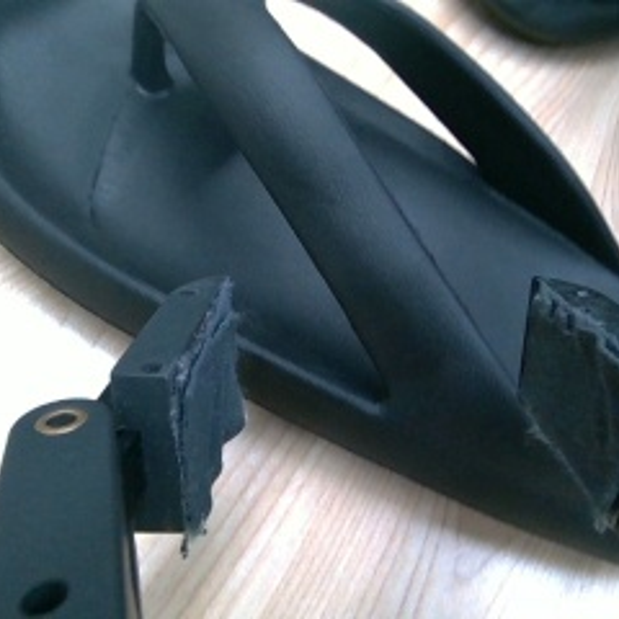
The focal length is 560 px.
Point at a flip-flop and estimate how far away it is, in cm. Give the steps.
Location: (158, 166)
Opposite edges: (251, 399), (445, 41)
Apparent size = √((445 - 251)² + (399 - 41)²) = 407 px
Physical size ≈ 11.4 cm
Depth = focal length × physical size / apparent size = 560 × 11.4 / 407 = 15.7 cm
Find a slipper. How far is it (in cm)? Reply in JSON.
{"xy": [584, 24], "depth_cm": 27.3}
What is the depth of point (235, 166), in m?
0.166
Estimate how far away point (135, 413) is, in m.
0.071
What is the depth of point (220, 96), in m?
0.131
